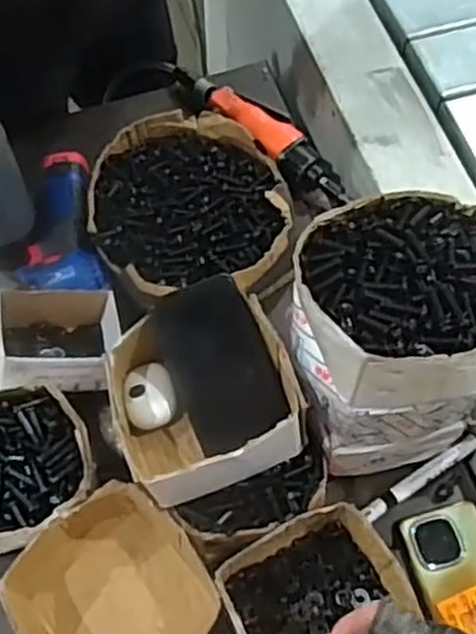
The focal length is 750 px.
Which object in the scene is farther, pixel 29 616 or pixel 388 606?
pixel 29 616

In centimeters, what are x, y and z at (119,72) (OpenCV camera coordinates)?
(-16.3, -33.6, 102.4)

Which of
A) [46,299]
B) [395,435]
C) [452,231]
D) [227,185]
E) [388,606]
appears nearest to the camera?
[388,606]

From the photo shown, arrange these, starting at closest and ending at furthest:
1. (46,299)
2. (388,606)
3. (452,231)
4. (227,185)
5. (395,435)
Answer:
(388,606) → (452,231) → (395,435) → (46,299) → (227,185)

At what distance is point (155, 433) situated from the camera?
668 millimetres

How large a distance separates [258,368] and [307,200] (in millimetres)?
318

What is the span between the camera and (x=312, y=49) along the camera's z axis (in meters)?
0.900

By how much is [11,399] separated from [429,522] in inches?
16.03

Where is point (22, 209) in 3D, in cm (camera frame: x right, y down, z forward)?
(-22.4, -11.2, 77.1)

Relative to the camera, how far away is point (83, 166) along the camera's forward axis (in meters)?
0.858

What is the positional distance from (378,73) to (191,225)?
0.978 ft

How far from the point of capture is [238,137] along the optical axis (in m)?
0.846

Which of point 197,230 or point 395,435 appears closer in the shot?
point 395,435

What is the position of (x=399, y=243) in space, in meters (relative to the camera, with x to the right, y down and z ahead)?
(0.120, -0.055, 0.560)

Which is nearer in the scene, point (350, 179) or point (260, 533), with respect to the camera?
point (260, 533)

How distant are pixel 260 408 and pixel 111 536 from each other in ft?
0.658

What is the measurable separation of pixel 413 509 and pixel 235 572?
18.2 cm

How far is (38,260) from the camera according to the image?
2.673 feet

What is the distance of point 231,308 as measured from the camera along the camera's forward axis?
639 mm

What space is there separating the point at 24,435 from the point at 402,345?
36.9 centimetres

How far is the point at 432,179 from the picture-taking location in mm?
813

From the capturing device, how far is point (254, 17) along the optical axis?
1100 mm

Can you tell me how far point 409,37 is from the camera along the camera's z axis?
2.988 feet
